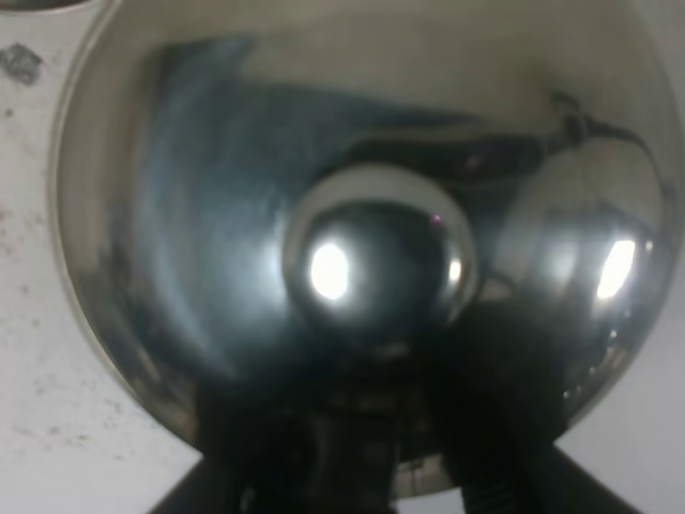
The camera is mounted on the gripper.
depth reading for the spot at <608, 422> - 178 mm
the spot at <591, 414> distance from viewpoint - 178 mm
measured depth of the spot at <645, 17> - 162 mm
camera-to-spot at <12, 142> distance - 162 mm
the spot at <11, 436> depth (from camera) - 174 mm
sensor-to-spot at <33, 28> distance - 159 mm
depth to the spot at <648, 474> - 181 mm
